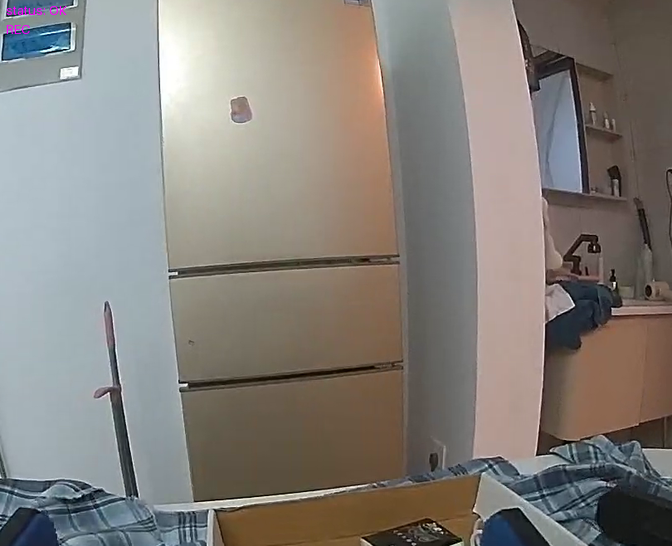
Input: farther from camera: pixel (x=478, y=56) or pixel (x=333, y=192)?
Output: pixel (x=478, y=56)
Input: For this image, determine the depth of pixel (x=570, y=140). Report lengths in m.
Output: 1.98 m
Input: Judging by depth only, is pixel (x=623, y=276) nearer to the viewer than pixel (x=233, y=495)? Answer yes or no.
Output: no
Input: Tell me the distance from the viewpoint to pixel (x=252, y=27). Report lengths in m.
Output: 1.10 m
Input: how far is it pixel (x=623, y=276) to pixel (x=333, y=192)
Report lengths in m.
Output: 1.55 m
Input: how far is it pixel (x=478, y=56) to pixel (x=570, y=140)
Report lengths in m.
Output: 0.87 m
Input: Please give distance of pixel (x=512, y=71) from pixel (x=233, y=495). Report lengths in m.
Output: 1.38 m
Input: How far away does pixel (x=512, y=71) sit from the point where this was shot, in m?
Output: 1.37 m
